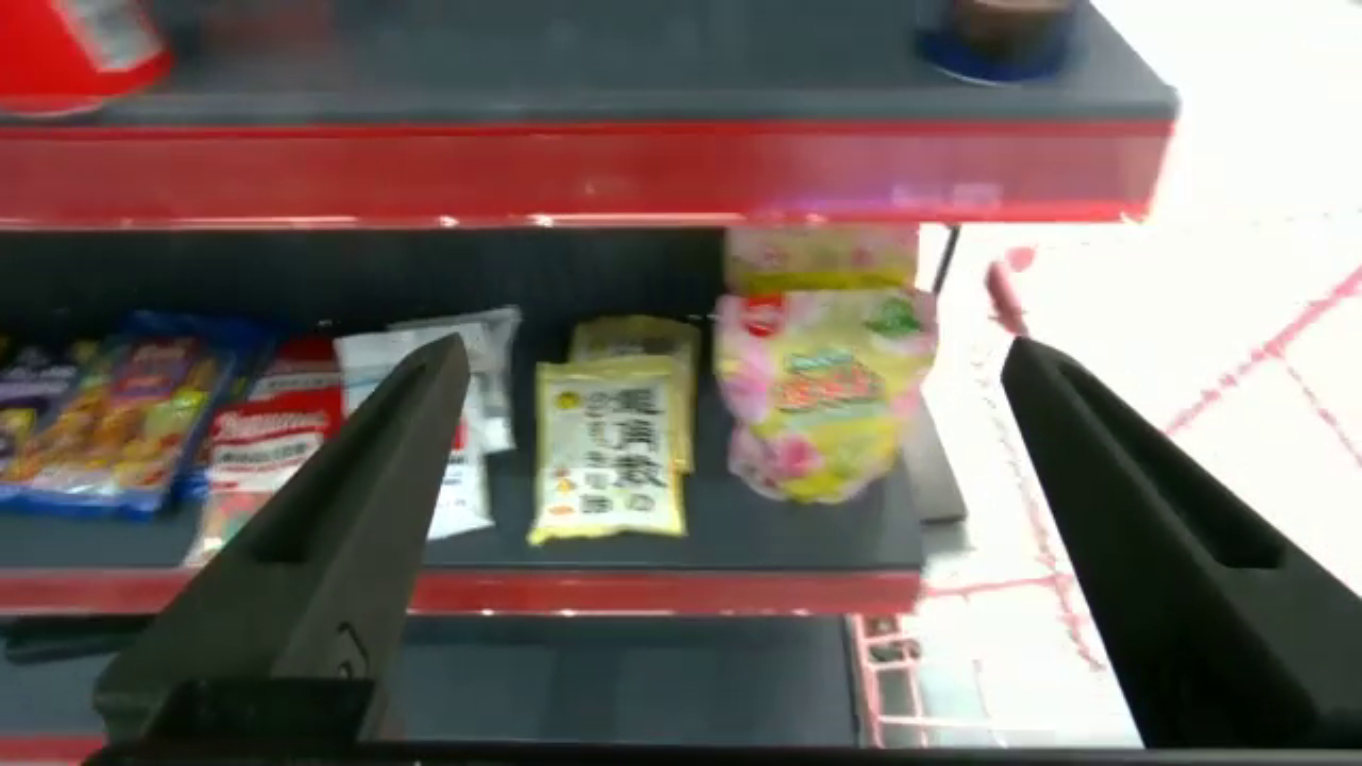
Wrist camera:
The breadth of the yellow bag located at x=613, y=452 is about 12.1 centimetres.
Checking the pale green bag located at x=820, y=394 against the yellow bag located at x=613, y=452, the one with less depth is the pale green bag.
